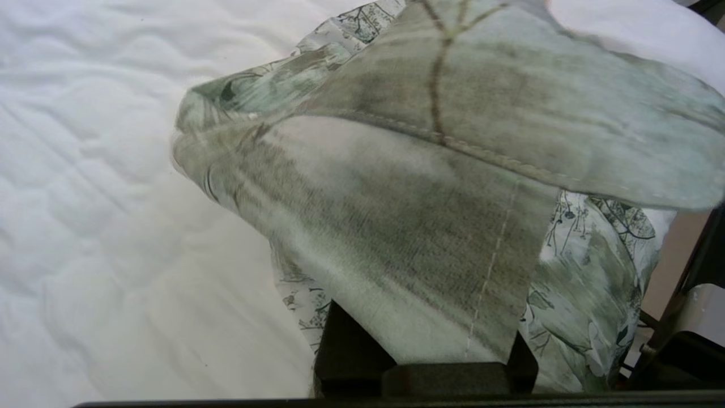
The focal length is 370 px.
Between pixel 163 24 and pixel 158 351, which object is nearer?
pixel 158 351

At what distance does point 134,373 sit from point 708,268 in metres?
0.52

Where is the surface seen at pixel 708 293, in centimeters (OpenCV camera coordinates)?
(31.0, 7.7, 32.5)

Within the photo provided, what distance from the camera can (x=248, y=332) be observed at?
0.936 feet

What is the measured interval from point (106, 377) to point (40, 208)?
151 mm

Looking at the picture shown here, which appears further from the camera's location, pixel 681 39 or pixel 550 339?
pixel 681 39

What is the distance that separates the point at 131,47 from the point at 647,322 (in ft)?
1.80

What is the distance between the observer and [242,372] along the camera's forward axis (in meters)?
0.28

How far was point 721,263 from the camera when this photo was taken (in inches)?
13.85

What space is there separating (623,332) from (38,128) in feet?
1.78

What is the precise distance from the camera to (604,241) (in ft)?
1.03

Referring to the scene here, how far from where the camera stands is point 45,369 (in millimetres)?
276

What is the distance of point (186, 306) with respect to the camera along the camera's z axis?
28.9 centimetres

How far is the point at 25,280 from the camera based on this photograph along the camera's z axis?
0.950ft

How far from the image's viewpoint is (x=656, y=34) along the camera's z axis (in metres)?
0.39

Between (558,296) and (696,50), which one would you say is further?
(696,50)

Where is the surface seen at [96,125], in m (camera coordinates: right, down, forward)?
(-0.235, -0.073, 0.322)

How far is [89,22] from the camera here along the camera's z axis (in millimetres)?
353

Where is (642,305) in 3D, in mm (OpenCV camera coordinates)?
(275, 96, 357)

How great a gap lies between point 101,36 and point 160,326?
28.1cm

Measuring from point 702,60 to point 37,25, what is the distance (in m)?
0.68
